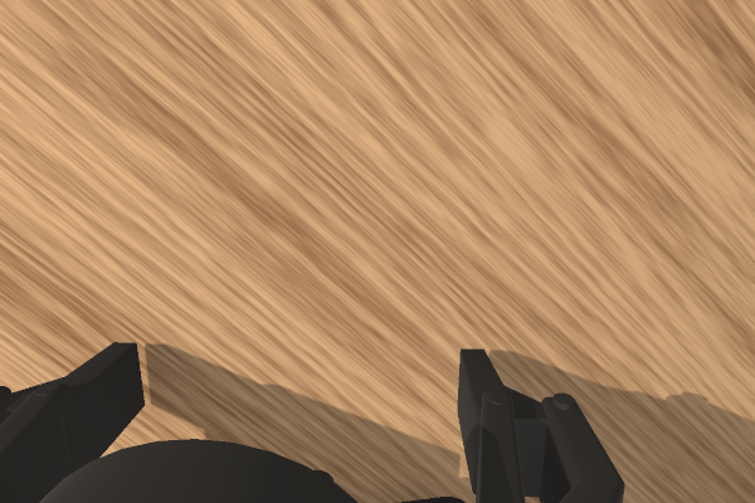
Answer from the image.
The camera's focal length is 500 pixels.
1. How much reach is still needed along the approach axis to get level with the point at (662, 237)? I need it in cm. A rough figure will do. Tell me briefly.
1 cm in the pointing direction.
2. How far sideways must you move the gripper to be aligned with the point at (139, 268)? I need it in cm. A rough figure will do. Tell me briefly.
5 cm to the left, roughly.
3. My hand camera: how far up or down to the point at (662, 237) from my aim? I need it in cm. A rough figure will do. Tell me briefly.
Jog 4 cm up.
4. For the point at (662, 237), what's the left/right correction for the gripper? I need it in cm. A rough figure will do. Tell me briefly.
Looks like 10 cm to the right.
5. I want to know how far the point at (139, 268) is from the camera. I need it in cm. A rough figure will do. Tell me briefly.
Somewhere near 14 cm.
